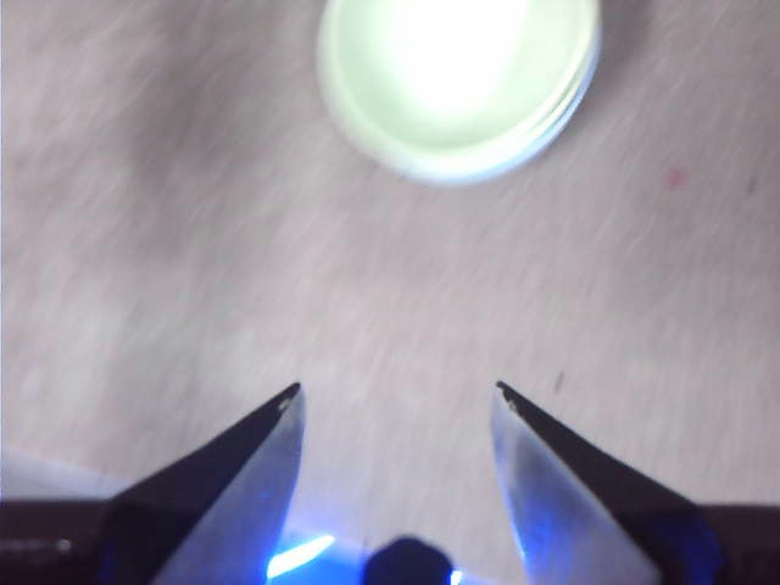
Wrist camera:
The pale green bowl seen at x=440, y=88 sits 27 centimetres from the gripper's fingertips.
